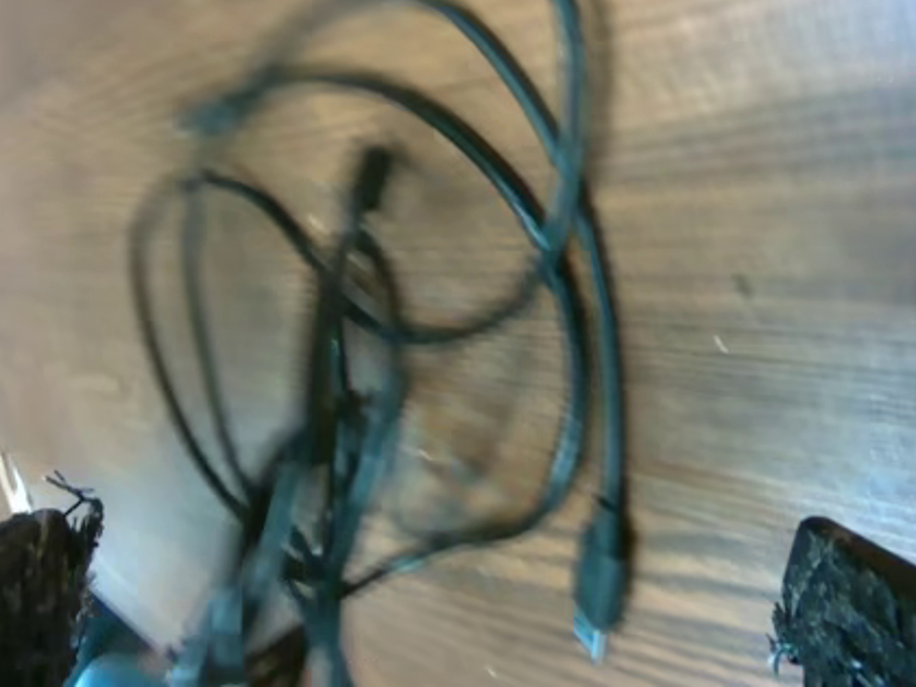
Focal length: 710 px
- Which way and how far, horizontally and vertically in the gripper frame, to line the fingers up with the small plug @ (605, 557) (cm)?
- 4.0 centimeters to the right / 6.5 centimeters down
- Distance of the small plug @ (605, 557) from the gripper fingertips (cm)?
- About 9.9 centimeters
